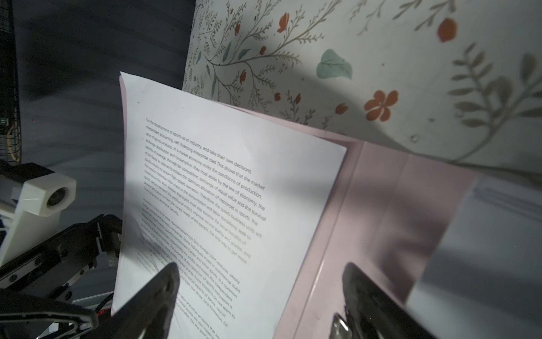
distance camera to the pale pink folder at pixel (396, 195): 0.091 metres
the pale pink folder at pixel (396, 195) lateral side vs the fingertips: Right
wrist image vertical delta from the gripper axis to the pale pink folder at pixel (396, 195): Up 0.034 metres
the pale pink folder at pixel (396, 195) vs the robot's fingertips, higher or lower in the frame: Higher
